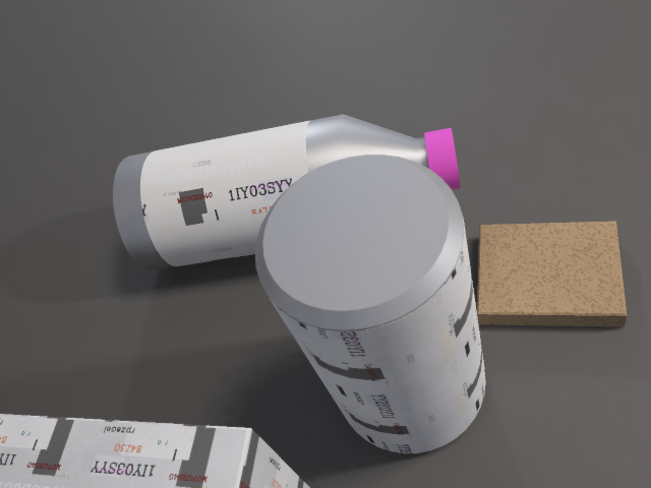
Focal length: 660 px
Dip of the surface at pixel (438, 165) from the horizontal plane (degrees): 49
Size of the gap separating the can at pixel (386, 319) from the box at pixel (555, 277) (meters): 0.01
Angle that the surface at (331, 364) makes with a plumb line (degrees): 0
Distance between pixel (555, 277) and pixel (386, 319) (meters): 0.14
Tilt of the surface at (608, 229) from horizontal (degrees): 0
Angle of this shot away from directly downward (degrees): 38
